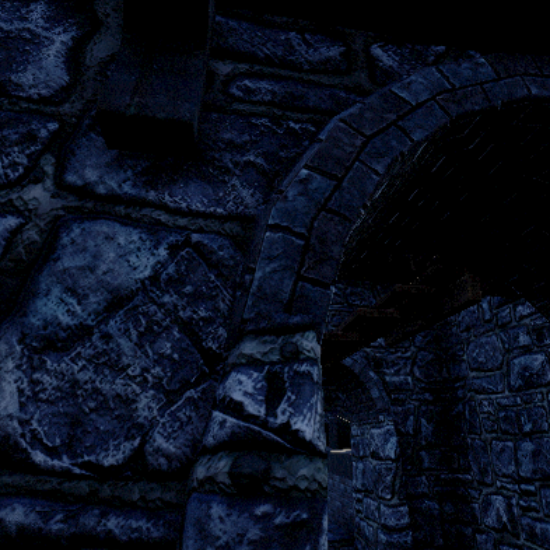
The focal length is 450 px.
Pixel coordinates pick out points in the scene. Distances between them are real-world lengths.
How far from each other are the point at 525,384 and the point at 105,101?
7481 millimetres

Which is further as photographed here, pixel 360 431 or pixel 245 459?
pixel 360 431

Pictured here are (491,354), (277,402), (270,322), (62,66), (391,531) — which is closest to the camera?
(277,402)

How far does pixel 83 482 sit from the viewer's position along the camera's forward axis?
4.51 feet

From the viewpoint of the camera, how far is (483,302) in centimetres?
824

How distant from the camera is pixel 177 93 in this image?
1.61 metres

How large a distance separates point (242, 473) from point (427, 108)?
1564 mm

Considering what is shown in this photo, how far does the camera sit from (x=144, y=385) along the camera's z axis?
4.81 feet

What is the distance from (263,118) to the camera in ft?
5.99

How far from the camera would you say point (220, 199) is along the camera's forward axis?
169 centimetres

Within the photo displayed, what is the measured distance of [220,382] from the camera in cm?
147

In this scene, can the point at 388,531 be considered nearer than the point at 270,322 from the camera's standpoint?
No

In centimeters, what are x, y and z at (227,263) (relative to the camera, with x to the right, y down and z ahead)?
(-16, -5, 161)

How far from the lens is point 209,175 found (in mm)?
1715

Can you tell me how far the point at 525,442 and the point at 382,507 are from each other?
3139 millimetres

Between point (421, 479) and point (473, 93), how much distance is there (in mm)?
8916

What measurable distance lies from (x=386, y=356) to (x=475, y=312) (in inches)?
85.9

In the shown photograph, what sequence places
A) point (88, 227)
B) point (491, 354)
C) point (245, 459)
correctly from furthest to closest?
point (491, 354), point (88, 227), point (245, 459)

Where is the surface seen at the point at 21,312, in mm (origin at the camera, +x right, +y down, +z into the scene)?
(-758, 104, 1499)

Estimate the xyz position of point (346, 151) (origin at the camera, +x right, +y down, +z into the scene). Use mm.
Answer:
(287, -491, 1714)

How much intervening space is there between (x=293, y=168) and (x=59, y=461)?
1.17 metres

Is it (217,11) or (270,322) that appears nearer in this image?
(270,322)

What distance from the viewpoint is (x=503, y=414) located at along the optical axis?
24.7 ft
